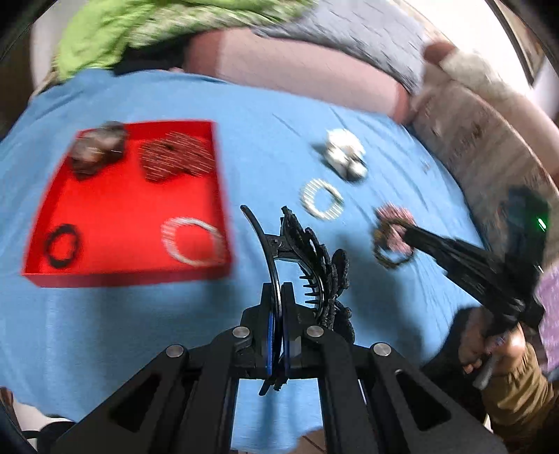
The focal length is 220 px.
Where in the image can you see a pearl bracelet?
[192, 241]

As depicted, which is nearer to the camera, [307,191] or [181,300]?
[181,300]

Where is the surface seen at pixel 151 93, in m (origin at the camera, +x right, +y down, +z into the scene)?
(-0.284, -0.314, 0.344)

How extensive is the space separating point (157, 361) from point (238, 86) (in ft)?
1.966

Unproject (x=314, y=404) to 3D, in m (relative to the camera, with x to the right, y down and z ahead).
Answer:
(0.036, 0.166, 0.158)

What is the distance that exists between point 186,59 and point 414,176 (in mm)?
724

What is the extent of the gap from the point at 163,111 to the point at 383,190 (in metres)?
0.455

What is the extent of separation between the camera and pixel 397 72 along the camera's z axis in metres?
0.534

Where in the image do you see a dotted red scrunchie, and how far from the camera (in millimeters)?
(175, 161), 229 millimeters

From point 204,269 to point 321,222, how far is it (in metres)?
0.165

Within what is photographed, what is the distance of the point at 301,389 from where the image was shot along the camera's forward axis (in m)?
0.163

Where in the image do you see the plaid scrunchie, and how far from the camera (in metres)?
[395, 224], 0.214 metres

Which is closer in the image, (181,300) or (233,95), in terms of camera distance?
(181,300)

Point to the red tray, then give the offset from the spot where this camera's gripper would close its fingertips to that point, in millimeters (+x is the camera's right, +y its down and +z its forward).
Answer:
(122,276), offset (-134, 2, 17)

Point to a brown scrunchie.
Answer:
[98,150]

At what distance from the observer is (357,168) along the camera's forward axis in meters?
0.345

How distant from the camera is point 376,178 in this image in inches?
15.47

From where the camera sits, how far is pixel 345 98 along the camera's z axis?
1.932 ft

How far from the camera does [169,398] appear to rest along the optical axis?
4.3 centimetres

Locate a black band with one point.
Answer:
[63, 244]

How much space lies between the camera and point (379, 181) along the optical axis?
391 millimetres

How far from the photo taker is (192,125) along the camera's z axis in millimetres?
278

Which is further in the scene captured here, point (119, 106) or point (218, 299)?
point (119, 106)
